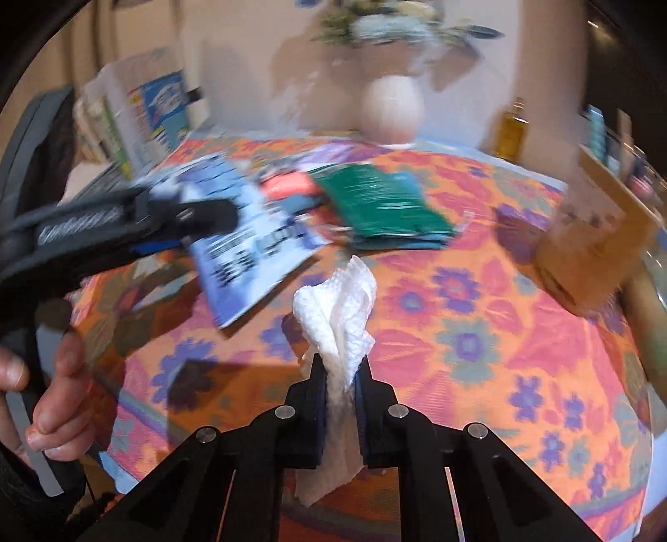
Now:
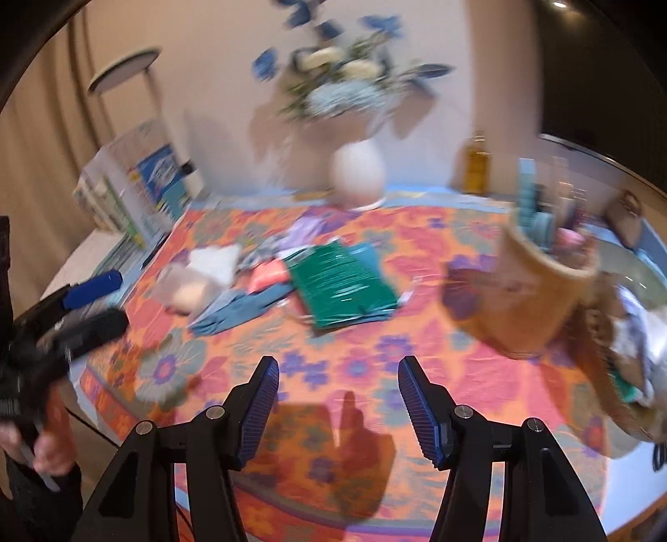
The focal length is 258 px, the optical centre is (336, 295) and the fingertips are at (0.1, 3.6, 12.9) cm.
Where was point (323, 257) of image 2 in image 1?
[359, 173]
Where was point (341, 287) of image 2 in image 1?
[387, 200]
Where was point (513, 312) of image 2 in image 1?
[590, 252]
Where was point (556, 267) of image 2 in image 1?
[640, 203]
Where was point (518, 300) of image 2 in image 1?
[597, 237]
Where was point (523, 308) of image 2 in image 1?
[601, 247]
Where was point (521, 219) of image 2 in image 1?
[597, 157]
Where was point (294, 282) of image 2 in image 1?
[323, 194]
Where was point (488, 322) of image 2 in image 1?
[552, 268]
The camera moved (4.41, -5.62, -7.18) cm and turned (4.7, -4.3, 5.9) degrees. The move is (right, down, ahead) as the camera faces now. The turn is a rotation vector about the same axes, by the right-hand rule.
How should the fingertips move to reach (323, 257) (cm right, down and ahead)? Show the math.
Same point in image 1: (359, 173)
Lens distortion: too large to triangulate
Depth by eye: about 30.8 cm
Right of the camera = (x - centre x) * depth / focal length = (323 - 336) * 30.8 / 258 = -1.6 cm
Down from the camera = (y - centre y) * depth / focal length = (257 - 295) * 30.8 / 258 = -4.5 cm
From the fingertips = (right, down, depth) - fingertips = (-1.6, -4.5, 30.8) - (0.1, 3.6, 12.9) = (-1.7, -8.1, 17.9) cm
Would closing now pinch that exact spot? no
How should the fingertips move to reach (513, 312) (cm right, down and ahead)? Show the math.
Same point in image 1: (590, 252)
Lens distortion: too large to triangulate
Depth by eye: about 17.6 cm
Right of the camera: about 14.7 cm
Down from the camera: about 1.4 cm
From the fingertips = (right, down, depth) - fingertips = (14.7, 1.4, 17.6) - (0.1, 3.6, 12.9) = (14.6, -2.2, 4.7) cm
Would closing now pinch that exact spot? no
